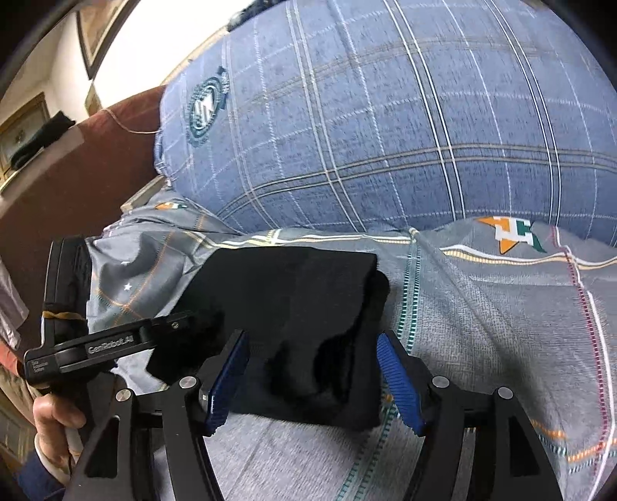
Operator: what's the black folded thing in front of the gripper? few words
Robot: a folded black cloth or garment
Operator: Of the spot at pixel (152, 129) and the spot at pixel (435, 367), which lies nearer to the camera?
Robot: the spot at pixel (435, 367)
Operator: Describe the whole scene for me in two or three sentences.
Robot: A gripper with two blue-padded fingers is pointed at a folded black cloth lying on a grey-blue, denim-look fabric with stitched stripes. Behind it is a rounded blue form covered in similar striped fabric, with a brown surface and picture frames off to the left. A hand is visible at the lower left, next to a black device.
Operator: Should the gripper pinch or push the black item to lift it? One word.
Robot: Pinch
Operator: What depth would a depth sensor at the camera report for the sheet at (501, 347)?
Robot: approx. 12.0 centimetres
